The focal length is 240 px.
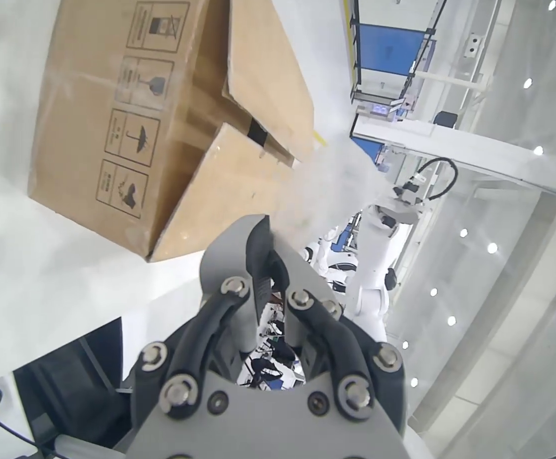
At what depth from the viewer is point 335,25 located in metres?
2.667

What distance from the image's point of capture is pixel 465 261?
5519 millimetres

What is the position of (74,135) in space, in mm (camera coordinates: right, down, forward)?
(-171, -79, 187)

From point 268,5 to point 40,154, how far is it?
0.244m

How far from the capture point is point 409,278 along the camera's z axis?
20.468 feet

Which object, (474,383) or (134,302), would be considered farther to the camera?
(474,383)

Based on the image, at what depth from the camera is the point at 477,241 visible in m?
5.374

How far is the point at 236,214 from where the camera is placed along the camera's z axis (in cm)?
26.7

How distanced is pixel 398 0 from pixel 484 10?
3.282 metres

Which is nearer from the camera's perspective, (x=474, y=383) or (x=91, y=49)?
(x=91, y=49)

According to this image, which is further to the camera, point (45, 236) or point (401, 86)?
point (401, 86)

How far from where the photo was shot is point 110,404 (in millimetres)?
720

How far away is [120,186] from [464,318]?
660.5cm

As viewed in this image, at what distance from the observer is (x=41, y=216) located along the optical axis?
0.232 m

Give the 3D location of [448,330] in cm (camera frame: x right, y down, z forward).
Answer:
(379.3, 226.4, 522.9)

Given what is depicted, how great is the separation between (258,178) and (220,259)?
0.176 meters

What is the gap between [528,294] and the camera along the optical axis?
405.5 centimetres
